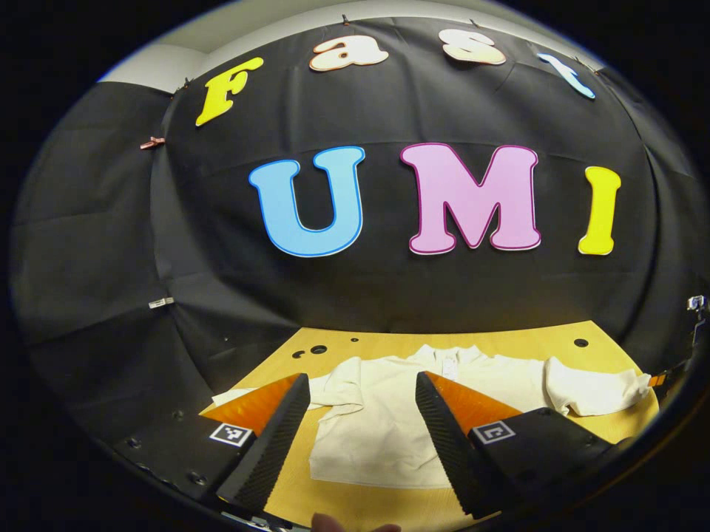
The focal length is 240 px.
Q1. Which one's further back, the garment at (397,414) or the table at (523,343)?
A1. The table.

